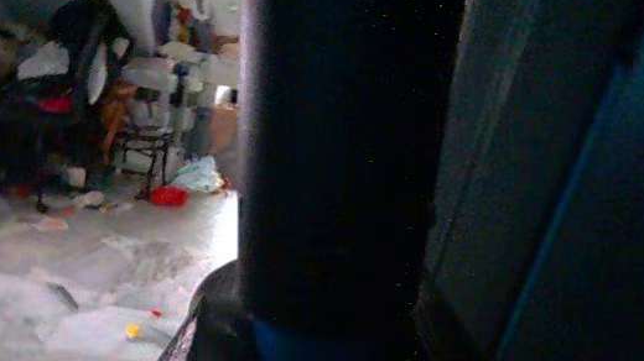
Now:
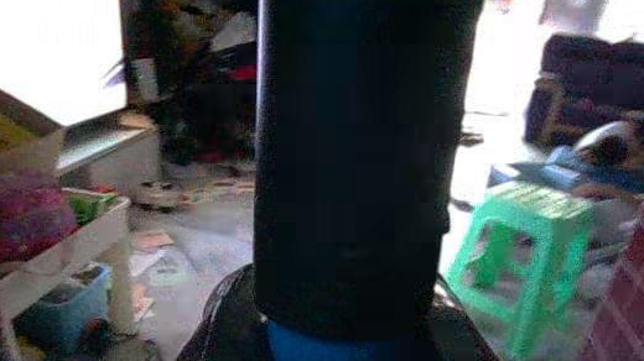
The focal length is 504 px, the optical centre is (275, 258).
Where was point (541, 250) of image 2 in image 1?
hidden
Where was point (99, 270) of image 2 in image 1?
out of view
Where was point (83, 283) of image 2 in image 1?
out of view
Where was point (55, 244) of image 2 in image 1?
out of view
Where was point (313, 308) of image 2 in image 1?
on the gripper
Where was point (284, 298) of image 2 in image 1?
on the gripper
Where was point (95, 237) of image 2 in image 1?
out of view
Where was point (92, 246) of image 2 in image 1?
out of view
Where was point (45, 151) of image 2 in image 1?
out of view
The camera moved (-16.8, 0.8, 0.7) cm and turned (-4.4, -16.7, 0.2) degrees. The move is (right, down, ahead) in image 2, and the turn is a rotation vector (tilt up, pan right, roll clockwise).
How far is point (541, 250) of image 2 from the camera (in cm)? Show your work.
In image 1: hidden, so can't triangulate
Estimated depth ≈ 126.2 cm
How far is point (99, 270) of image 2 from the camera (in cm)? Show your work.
In image 1: out of view, so can't triangulate
Estimated depth ≈ 134.3 cm
